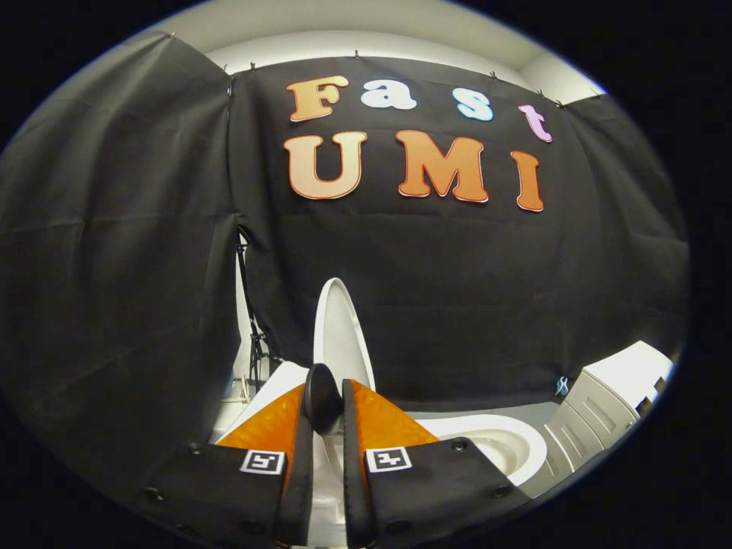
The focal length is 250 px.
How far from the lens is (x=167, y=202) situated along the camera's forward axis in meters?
0.645

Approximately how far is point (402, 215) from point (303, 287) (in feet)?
1.832

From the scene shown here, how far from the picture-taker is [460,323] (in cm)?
107.5

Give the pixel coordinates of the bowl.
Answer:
(505, 446)

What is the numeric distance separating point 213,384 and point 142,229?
849 millimetres

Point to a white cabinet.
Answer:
(604,396)

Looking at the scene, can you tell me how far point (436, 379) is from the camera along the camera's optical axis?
116.1cm

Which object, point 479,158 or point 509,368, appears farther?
point 509,368

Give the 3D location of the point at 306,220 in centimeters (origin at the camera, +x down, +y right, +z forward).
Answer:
(-26.3, -24.4, 101.4)

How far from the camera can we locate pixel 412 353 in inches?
44.34

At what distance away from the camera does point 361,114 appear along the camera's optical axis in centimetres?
88.6

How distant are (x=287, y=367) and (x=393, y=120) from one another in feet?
3.723

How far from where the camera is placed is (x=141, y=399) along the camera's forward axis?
0.471m

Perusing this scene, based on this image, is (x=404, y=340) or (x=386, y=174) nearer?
(x=386, y=174)

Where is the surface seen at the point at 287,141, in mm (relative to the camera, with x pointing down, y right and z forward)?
(-682, -319, 919)

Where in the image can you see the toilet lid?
(341,336)

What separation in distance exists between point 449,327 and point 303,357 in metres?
0.780

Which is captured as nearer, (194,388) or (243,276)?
(194,388)

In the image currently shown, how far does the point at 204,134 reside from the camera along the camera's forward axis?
0.763 metres

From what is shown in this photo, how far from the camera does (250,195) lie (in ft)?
3.247
